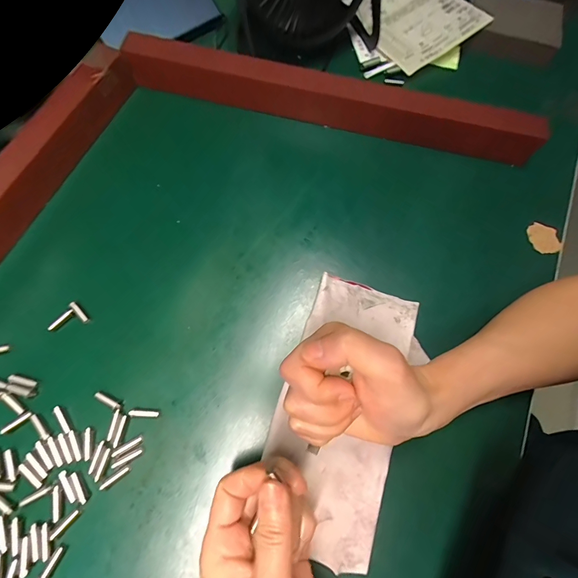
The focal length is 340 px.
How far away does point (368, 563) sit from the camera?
0.729 feet

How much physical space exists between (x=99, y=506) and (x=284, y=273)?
0.21 metres

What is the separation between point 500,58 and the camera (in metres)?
0.42

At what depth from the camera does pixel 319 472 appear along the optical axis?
0.24m

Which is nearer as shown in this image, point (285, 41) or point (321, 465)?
point (321, 465)

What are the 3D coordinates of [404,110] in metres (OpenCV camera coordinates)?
(0.106, -0.164, 0.309)

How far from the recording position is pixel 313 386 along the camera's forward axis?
0.18 metres

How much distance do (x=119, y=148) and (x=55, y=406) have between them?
0.23 meters

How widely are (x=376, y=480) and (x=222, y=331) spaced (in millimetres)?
159

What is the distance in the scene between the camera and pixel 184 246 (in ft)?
1.02

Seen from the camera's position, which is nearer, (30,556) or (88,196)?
(30,556)

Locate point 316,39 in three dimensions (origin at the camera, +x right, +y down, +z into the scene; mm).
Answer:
(27, -250, 336)

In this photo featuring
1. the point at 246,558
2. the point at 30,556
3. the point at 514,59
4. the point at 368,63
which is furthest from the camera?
the point at 514,59

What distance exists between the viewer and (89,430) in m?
0.24

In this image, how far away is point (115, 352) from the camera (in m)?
0.28

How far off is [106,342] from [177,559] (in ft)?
0.55

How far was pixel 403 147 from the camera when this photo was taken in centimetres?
34.2

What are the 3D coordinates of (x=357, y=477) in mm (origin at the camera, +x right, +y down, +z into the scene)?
(49, 136, 241)

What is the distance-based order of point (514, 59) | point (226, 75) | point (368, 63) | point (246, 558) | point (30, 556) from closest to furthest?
1. point (246, 558)
2. point (30, 556)
3. point (226, 75)
4. point (368, 63)
5. point (514, 59)

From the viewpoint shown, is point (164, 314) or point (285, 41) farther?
point (285, 41)

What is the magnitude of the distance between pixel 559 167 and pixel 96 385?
452 millimetres

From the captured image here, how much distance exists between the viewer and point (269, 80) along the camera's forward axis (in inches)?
12.09

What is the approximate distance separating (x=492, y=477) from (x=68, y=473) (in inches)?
11.87
